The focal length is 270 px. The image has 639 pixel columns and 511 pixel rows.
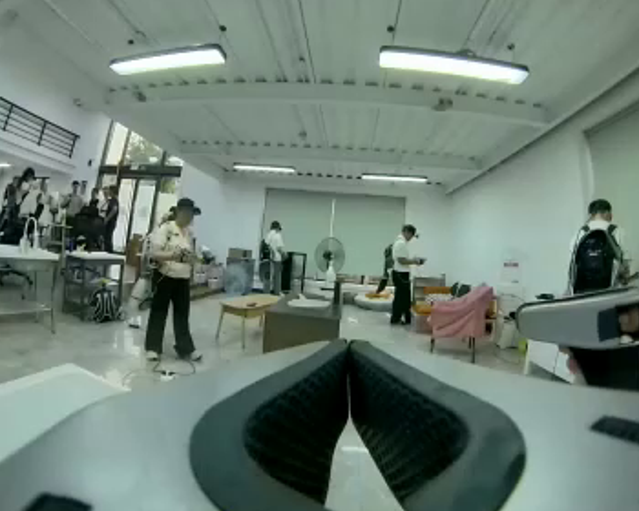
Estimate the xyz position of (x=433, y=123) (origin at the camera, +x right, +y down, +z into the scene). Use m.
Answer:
(1.468, -1.689, 3.091)

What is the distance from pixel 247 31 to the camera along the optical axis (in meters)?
1.83

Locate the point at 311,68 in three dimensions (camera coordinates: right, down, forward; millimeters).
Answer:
(-108, -1795, 2280)

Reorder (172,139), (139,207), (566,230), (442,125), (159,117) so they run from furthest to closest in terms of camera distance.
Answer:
(139,207) → (172,139) → (159,117) → (442,125) → (566,230)

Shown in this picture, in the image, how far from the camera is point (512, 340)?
3056 millimetres

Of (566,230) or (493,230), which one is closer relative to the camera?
(566,230)

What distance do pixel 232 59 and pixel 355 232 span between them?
145.36 inches

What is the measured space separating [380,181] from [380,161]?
26.80 inches

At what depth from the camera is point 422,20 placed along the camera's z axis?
1490mm

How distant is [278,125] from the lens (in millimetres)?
3707

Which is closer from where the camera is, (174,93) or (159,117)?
(174,93)

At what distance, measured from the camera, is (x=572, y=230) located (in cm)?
230.0

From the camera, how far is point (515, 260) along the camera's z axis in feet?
11.10

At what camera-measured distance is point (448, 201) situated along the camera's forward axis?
5010mm

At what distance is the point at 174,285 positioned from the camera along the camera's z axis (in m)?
2.39

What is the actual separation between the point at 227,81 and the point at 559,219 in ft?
13.58

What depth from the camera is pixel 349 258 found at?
529.3cm

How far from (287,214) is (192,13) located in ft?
12.94

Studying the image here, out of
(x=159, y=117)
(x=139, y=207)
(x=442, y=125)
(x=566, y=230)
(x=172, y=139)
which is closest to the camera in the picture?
(x=566, y=230)

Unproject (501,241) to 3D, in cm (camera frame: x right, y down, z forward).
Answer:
(281.6, -14.3, 377.2)

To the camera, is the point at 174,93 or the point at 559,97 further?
the point at 174,93

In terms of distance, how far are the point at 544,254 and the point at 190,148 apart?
588.9 centimetres

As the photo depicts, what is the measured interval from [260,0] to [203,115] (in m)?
2.46
